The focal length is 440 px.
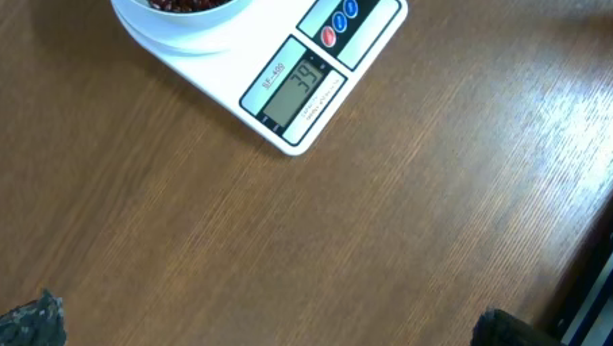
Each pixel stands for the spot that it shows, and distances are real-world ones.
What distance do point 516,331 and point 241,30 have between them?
281mm

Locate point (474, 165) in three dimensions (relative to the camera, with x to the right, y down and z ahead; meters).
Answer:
(0.131, -0.006, 0.353)

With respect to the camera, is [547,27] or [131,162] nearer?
[131,162]

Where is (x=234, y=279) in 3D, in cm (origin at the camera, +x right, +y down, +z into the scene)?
(-5.6, 8.1, 33.3)

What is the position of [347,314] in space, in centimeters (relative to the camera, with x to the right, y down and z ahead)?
(3.1, 10.7, 33.5)

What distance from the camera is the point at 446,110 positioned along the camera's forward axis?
1.169 feet

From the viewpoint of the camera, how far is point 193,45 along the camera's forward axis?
31.2 cm

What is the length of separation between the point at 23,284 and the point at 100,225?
7.5cm

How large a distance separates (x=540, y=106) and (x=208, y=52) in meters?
0.264

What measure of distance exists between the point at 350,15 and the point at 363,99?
0.065 m

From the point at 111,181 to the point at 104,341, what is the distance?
12.2 cm

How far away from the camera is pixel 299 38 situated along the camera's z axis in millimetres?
335

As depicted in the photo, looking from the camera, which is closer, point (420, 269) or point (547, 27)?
point (420, 269)

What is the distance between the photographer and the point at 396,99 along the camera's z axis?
35.5 cm

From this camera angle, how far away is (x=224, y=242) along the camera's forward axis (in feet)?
1.102

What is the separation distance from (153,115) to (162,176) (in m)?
0.050

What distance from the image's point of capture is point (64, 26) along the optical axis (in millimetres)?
348

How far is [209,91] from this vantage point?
32.5 centimetres

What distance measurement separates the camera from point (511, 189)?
353 millimetres

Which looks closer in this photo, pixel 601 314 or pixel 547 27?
pixel 601 314

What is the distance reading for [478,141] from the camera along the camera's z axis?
355mm
